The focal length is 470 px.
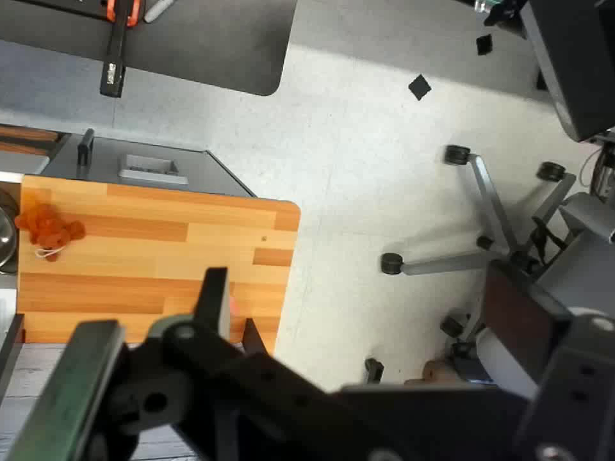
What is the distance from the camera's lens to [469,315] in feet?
5.411

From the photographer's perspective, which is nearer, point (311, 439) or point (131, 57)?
point (311, 439)

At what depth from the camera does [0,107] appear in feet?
3.282

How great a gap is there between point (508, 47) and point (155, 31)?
1125mm

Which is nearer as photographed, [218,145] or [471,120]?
[218,145]

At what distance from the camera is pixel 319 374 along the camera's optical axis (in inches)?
60.80

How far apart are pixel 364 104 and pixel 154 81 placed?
1.817ft

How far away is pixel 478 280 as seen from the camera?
162.5 centimetres

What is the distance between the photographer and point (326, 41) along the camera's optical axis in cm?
119.8

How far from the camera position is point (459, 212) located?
4.969 feet

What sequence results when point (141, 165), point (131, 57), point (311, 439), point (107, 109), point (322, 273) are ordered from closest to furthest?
point (311, 439) → point (131, 57) → point (141, 165) → point (107, 109) → point (322, 273)

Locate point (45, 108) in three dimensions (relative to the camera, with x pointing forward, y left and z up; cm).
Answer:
(103.0, 59.0, 27.6)

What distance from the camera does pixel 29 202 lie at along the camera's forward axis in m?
0.584

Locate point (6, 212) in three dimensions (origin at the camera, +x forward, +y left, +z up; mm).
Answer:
(630, 418, 24)

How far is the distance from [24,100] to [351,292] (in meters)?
1.019

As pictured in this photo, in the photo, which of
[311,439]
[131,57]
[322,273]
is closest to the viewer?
[311,439]

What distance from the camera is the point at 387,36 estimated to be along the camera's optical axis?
124.9 cm

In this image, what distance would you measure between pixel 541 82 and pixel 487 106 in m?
0.195

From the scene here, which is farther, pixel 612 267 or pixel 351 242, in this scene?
pixel 351 242

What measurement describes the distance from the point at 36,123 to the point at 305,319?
89.9 cm

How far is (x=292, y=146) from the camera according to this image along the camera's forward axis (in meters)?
1.262

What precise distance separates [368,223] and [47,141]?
2.909 feet

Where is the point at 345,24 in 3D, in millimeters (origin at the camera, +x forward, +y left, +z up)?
(1199, -95, 523)
